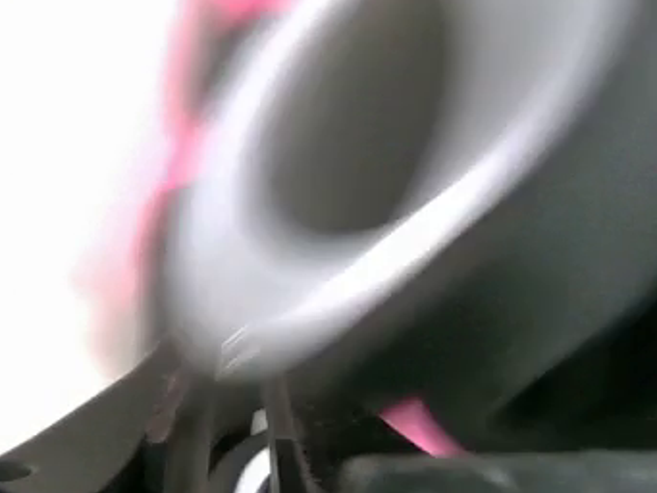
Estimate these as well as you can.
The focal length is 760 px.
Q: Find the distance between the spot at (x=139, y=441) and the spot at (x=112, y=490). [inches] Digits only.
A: 0.7
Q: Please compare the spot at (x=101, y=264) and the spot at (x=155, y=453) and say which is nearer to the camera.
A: spot at (x=155, y=453)
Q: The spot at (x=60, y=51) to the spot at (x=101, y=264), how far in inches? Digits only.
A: 4.0
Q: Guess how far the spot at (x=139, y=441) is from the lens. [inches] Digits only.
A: 3.2
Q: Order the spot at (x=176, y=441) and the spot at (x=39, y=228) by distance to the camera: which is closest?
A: spot at (x=176, y=441)
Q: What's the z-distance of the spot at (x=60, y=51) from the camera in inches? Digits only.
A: 11.7
